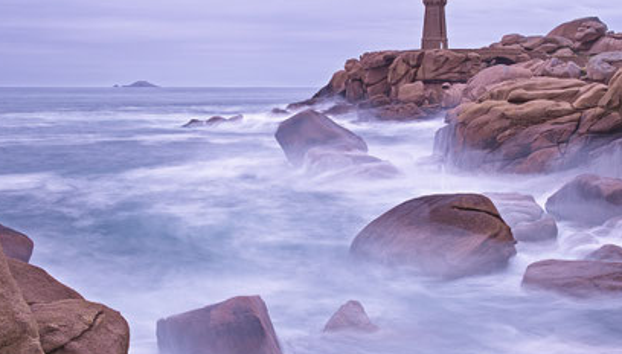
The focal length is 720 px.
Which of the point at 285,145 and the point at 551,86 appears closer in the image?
the point at 551,86

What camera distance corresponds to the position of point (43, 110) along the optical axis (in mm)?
68496

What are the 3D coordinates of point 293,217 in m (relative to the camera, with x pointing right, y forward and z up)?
(-0.36, 14.92, -0.84)

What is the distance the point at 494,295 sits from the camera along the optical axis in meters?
9.15

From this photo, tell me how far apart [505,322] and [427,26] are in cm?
4637

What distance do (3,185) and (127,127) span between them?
24791 mm

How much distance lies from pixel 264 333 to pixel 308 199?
407 inches

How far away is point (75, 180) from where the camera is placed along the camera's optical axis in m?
21.3

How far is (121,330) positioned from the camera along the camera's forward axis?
450cm

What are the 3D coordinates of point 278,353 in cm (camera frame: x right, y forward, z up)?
(-30, 660, -163)

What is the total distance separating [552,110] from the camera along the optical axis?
53.3 feet

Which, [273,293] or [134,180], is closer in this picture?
[273,293]

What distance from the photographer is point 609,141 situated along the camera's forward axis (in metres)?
14.7

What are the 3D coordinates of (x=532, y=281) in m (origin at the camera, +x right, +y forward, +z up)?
(2.86, 9.12, -1.34)

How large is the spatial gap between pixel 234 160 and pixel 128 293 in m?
15.0

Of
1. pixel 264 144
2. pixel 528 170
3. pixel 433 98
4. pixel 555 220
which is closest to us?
pixel 555 220

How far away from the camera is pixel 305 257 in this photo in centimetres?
1183

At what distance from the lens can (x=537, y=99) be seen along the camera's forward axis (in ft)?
55.8

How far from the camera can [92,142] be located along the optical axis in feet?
112

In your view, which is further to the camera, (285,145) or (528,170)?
(285,145)

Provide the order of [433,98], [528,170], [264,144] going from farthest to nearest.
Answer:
[433,98], [264,144], [528,170]

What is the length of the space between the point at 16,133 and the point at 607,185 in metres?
35.5

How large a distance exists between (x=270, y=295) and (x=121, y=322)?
520 cm
